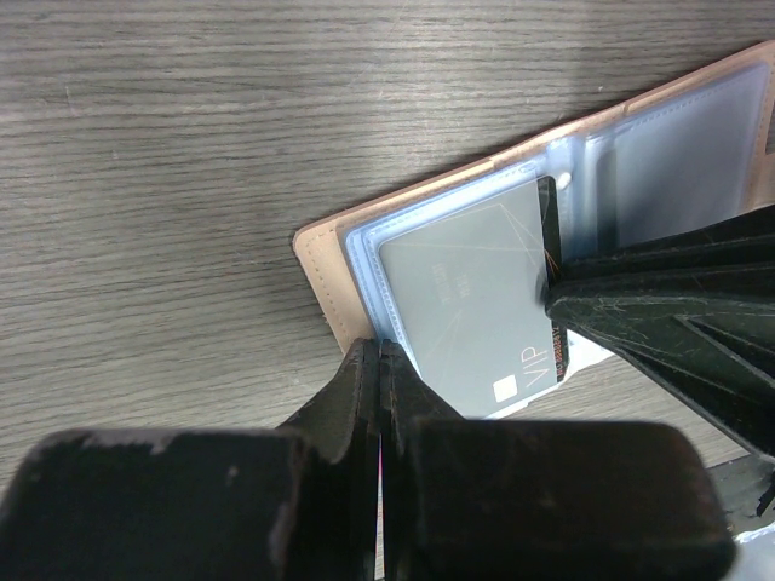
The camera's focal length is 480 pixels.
1. Is the distance from the gripper's pointing line to the grey credit card at [466, 272] more than 0.5 in? Return a boolean.
true
2. Which direction should the gripper move sideways to line up with the tan cover at [319, 247]?
left
